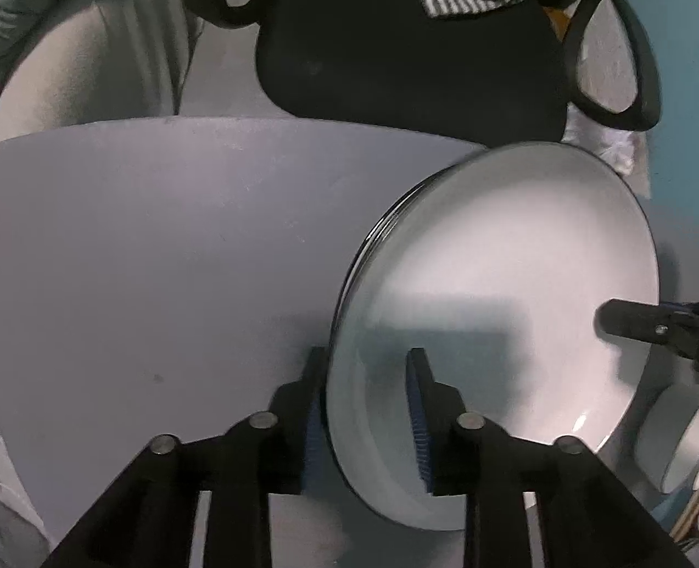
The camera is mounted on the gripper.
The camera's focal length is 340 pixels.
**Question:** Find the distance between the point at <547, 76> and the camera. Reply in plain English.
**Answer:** Roughly 37.7 cm.

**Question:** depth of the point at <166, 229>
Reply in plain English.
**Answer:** About 15.1 cm.

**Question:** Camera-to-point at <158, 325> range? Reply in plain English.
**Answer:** Close to 15.5 cm.

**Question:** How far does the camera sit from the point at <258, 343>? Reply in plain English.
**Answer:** It's roughly 16.1 cm from the lens.

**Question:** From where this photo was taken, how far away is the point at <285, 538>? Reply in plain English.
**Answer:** That's 17.5 cm.

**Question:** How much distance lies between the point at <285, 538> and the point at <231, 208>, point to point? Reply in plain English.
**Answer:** Approximately 20.7 cm.

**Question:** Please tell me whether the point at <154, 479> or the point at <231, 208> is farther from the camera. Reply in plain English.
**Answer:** The point at <231, 208> is further.

